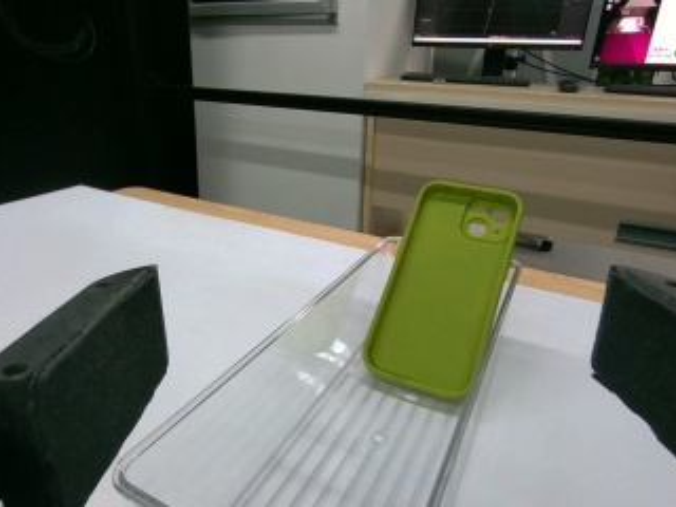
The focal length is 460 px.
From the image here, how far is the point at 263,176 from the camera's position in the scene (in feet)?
5.928

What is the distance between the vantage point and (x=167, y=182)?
5.563 ft

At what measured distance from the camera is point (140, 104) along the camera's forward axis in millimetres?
1523

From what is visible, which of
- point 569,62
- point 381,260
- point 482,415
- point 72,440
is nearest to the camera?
point 72,440

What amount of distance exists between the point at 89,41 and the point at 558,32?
5.059ft

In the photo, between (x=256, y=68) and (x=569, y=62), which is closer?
(x=256, y=68)

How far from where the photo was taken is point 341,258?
1.618ft

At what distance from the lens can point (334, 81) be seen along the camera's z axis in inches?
60.13

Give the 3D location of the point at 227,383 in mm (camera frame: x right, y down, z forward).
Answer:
(-48, 57, 200)

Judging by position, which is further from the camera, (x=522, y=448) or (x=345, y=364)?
(x=345, y=364)

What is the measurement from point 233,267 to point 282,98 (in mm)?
966

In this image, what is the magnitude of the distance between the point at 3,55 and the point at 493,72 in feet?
5.353

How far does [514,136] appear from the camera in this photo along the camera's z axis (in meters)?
1.367

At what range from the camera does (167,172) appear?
66.06 inches

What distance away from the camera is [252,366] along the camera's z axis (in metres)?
0.214

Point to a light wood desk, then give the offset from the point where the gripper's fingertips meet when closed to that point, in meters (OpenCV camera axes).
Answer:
(567, 159), offset (0.656, -0.281, 1.212)

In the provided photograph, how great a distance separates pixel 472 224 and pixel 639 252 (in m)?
1.262

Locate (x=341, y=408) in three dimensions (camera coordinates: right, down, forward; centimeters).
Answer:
(0.2, 9.5, 27.9)
